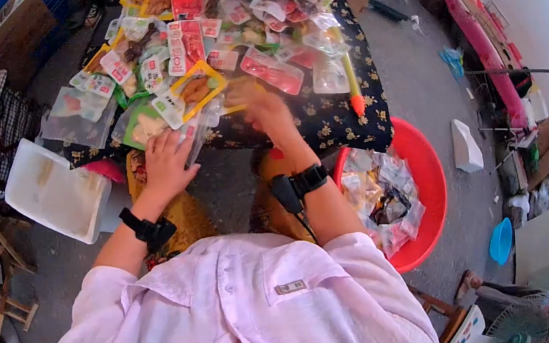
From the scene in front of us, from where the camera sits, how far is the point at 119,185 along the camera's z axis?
641 millimetres

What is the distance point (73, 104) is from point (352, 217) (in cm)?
60.8

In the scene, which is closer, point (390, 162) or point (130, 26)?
point (130, 26)

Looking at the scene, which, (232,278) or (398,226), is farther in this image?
(398,226)

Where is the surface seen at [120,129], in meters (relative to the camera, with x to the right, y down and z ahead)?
(-0.310, -0.079, 0.391)

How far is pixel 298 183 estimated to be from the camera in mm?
381

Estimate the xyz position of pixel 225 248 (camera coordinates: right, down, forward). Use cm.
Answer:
(-8.0, 13.3, 37.6)

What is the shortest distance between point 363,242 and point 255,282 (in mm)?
179

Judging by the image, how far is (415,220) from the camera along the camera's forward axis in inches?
37.23

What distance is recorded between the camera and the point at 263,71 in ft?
1.534

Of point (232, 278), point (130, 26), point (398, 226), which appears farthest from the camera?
point (398, 226)

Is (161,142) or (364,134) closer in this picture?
(161,142)

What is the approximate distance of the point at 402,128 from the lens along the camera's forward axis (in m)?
1.018

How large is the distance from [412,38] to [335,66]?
1.640 m

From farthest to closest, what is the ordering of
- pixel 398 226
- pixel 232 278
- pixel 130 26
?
pixel 398 226 > pixel 130 26 > pixel 232 278

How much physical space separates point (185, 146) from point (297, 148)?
0.659 feet

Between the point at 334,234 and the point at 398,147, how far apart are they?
0.885 metres

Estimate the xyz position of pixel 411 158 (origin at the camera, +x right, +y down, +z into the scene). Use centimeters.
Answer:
(67.8, -4.9, 100.5)

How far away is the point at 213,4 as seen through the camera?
389 millimetres

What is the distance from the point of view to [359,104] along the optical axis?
0.498 meters

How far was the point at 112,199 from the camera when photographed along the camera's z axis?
609mm

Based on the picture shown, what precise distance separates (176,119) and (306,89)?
0.285 m

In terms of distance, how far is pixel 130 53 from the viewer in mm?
379
